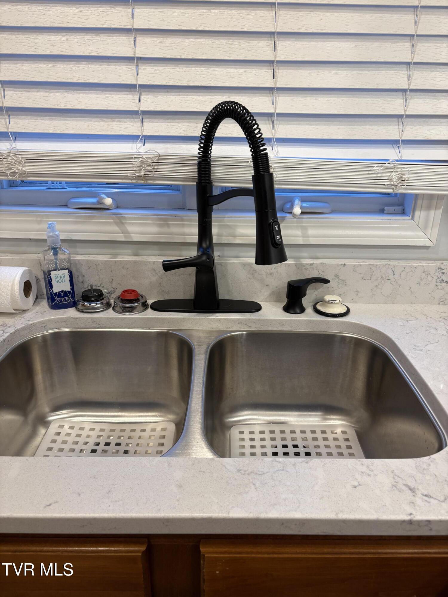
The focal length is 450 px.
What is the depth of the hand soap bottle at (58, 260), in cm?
102.1
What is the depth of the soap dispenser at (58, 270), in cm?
102.1
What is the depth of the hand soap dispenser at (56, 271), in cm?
102.1
